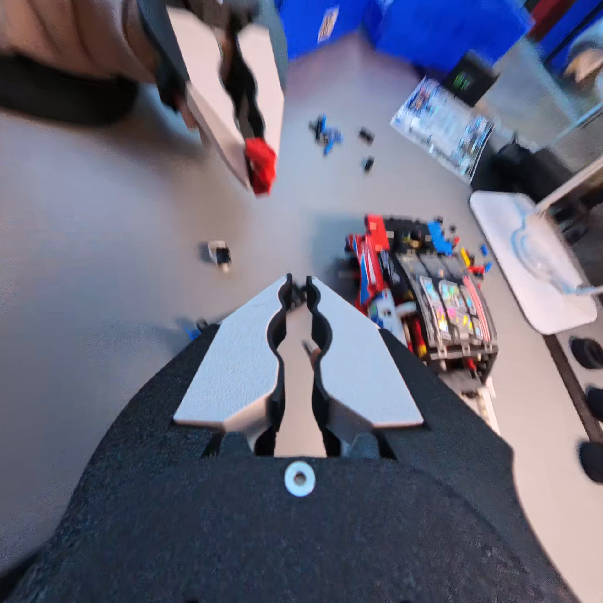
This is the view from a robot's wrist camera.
From the lens, point [581, 311] is about 369 millimetres away.
Between point [437, 181] and point [267, 319], the one that lies farther from the camera is point [437, 181].
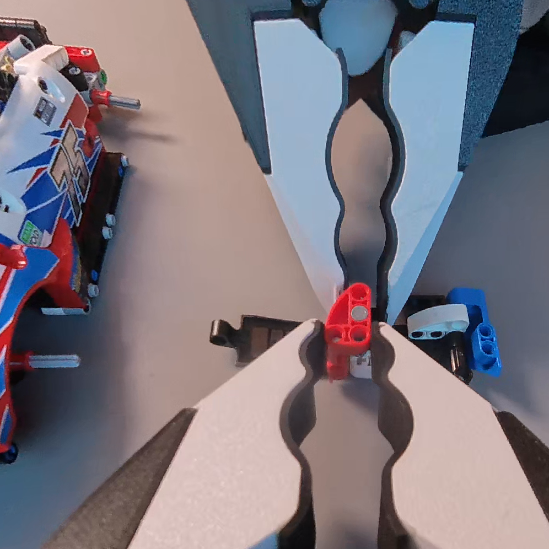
From the lens, point [229, 490] is about 73 millimetres away.
Between point [398, 145] and point [13, 52], the one that lies farther from the camera is point [13, 52].
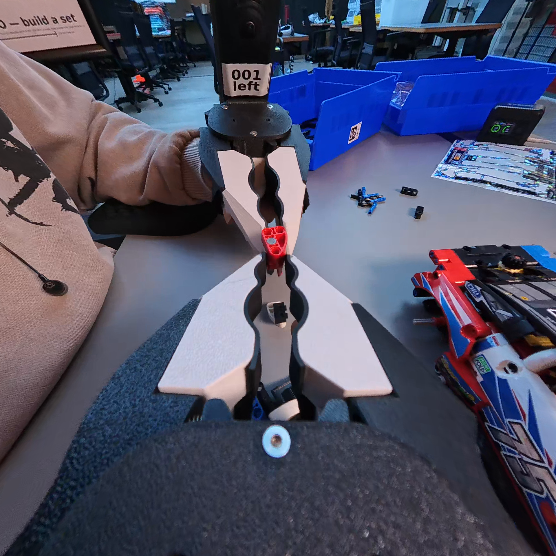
From the lens, point [418, 206] is about 314 millimetres away.
Between point [226, 96] and point [519, 335], the one that lies farther from the camera is point [226, 96].
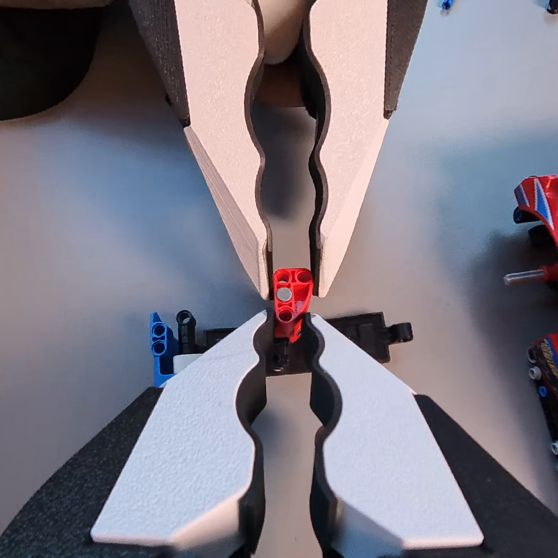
From the lens, point [166, 172] is about 234 millimetres away.
Between point [162, 440] and point [347, 170], the one that lies farther from the camera is point [347, 170].
